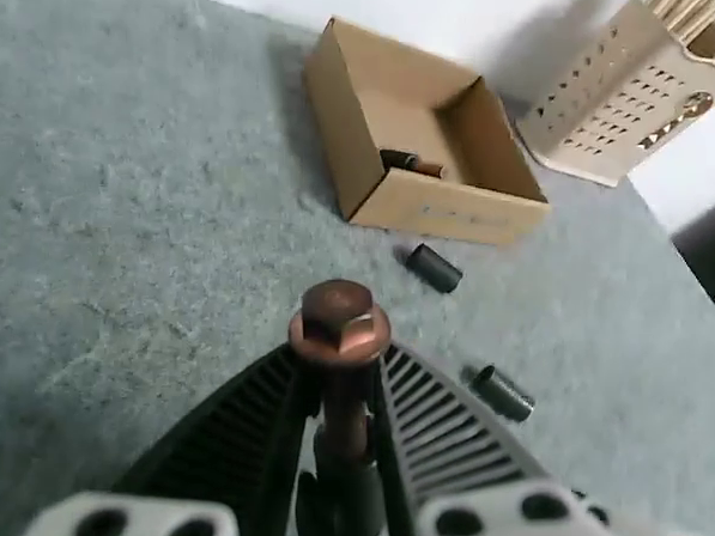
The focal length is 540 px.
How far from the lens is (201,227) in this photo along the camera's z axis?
322mm

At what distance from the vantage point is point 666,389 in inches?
18.93

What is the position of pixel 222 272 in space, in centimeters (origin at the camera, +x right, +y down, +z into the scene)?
(-7.8, 0.2, 31.1)

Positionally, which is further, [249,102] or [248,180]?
[249,102]

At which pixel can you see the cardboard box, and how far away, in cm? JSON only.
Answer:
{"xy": [446, 208], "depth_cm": 41.5}

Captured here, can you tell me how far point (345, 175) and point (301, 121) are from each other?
70mm

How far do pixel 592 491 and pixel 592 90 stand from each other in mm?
414

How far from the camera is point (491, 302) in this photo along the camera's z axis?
427 millimetres

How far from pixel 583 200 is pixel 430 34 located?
255 mm

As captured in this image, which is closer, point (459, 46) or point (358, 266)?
point (358, 266)

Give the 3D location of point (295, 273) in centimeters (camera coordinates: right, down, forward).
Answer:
(-3.9, 0.3, 34.0)

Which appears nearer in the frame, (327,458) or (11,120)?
(327,458)

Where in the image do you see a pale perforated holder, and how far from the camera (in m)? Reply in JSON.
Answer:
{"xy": [624, 83], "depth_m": 0.551}

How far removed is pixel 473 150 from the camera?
540 millimetres

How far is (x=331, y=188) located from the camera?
0.41 metres

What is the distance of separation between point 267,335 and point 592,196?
0.48 meters

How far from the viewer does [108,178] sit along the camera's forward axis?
308mm

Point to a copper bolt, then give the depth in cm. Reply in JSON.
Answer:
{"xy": [340, 330], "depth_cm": 11.5}

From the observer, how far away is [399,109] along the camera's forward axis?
1.749ft

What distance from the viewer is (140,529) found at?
0.07 m
